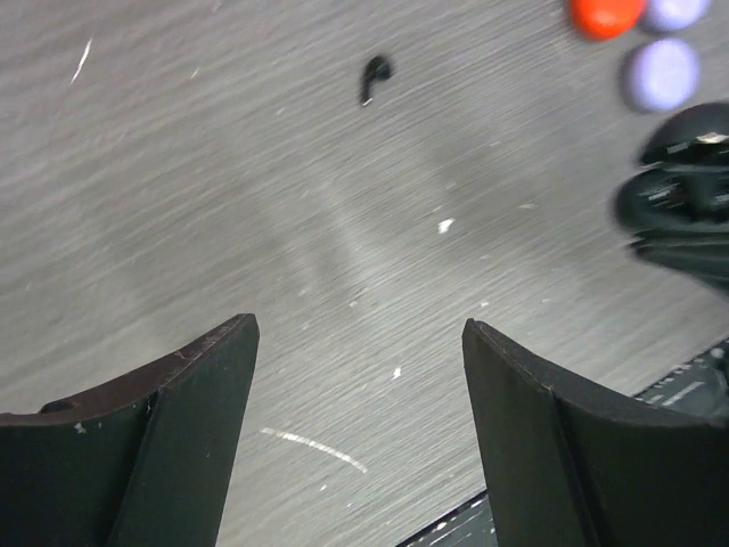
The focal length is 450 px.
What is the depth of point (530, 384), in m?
0.091
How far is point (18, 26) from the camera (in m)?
0.245
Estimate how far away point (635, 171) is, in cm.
33.4
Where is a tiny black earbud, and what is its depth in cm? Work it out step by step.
Pixel: (378, 71)
Edges: (361, 92), (387, 59)
Size in the image = sqrt((387 - 361)**2 + (92 - 59)**2) = 42 px
Actual size ~ 2.6 cm
Depth = focal length * actual size / size in the image = 450 * 2.6 / 42 = 27.9 cm
